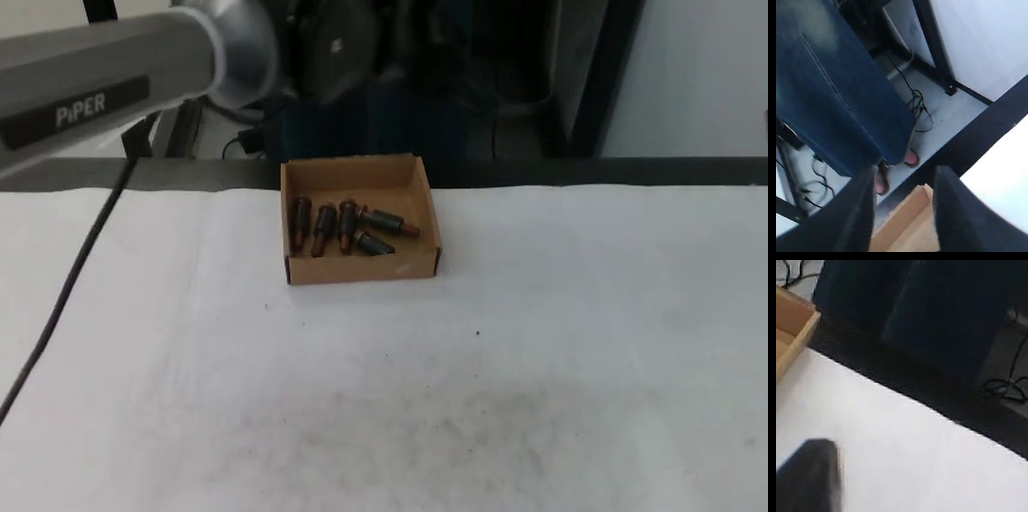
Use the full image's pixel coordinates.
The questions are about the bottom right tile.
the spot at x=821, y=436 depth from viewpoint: 54.7 cm.
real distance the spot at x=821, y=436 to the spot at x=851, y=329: 14.7 cm.
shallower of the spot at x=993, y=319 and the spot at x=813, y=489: The spot at x=813, y=489.
